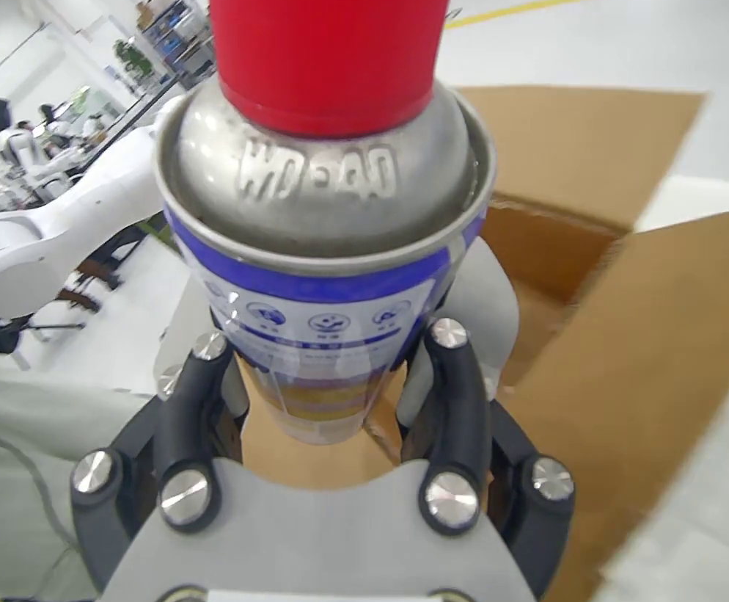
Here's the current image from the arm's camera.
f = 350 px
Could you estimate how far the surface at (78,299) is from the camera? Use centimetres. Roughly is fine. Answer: Maybe 258 centimetres.
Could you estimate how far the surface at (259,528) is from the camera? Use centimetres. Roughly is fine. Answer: Maybe 6 centimetres.
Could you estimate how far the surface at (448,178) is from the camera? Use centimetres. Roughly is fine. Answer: Maybe 6 centimetres.
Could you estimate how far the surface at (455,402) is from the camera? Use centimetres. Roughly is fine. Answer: Maybe 8 centimetres.
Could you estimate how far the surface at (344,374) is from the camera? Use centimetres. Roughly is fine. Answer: Maybe 9 centimetres.
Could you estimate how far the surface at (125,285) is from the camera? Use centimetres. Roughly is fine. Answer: Maybe 261 centimetres.
